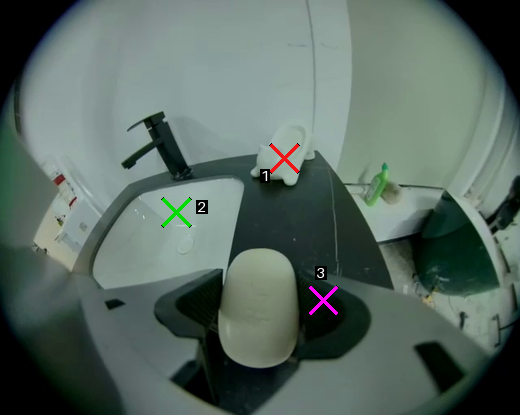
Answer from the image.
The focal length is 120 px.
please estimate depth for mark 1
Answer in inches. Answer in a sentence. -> Measured from the camera, mark 1 is 7.6 in away.
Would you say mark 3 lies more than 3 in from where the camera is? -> no
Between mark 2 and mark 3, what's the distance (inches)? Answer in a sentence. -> A straight line from mark 2 to mark 3 would be 15.7 in long.
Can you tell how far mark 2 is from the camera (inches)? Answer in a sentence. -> The distance between the lens and mark 2 is 12.8 in.
